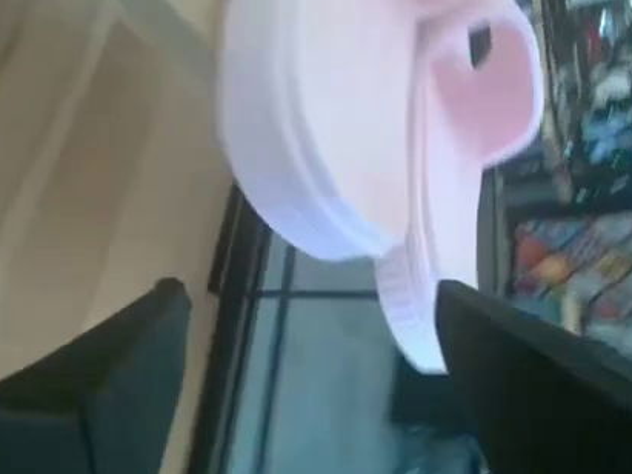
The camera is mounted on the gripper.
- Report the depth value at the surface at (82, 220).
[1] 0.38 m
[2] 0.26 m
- [2] 0.26 m
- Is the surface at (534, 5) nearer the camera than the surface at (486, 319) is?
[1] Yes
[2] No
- [2] No
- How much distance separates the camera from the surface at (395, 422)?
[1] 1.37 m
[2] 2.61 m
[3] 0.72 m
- [2] 2.61 m
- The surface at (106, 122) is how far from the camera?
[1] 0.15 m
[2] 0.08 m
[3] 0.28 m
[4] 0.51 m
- [3] 0.28 m
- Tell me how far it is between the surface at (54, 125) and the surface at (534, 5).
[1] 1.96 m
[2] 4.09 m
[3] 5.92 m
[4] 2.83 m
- [2] 4.09 m
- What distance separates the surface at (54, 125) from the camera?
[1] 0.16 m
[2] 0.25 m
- [2] 0.25 m
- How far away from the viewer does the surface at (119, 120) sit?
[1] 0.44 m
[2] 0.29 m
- [2] 0.29 m
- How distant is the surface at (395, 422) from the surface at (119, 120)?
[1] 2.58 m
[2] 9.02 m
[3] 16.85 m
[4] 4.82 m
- [1] 2.58 m
